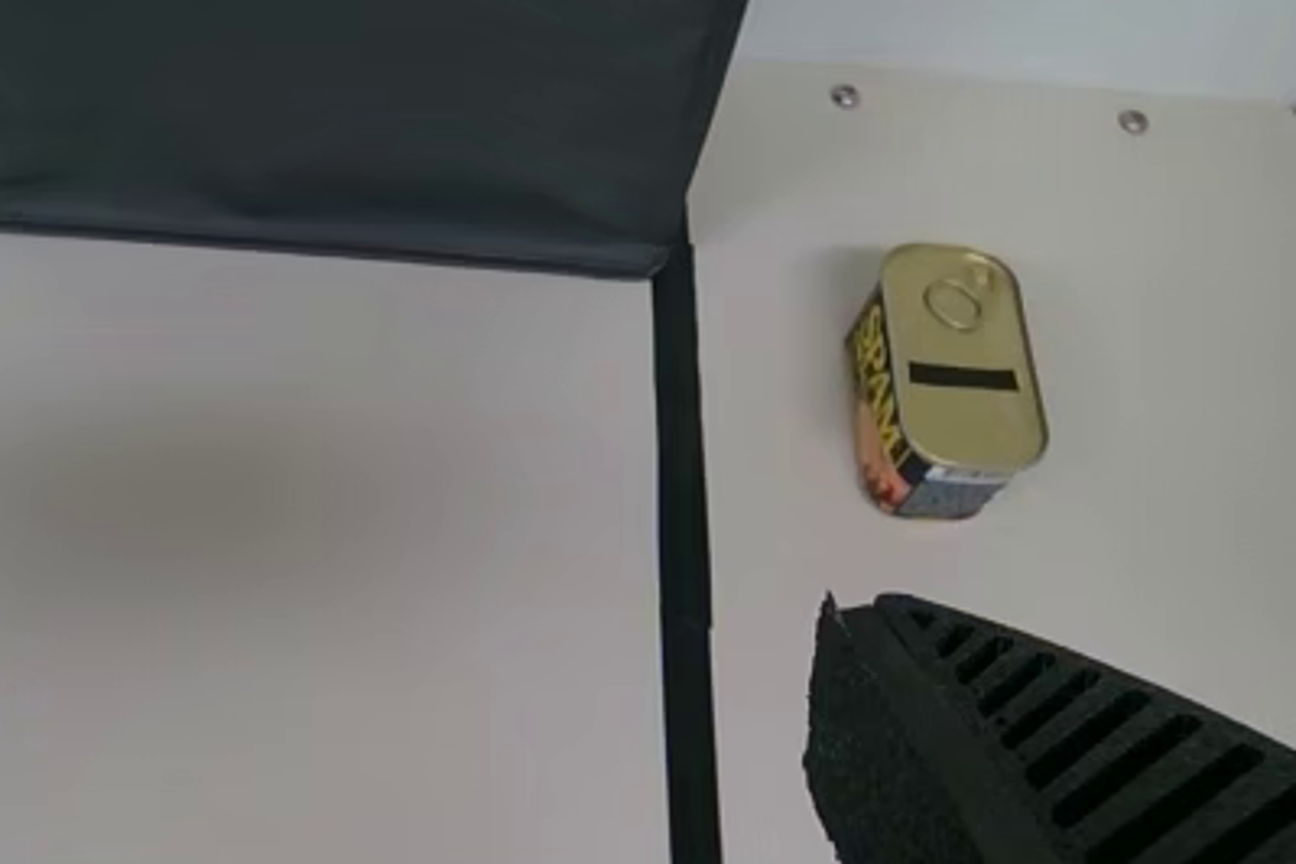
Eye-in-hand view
the small tin estimated length (inches): 4.2
the small tin est. width (inches): 2.5
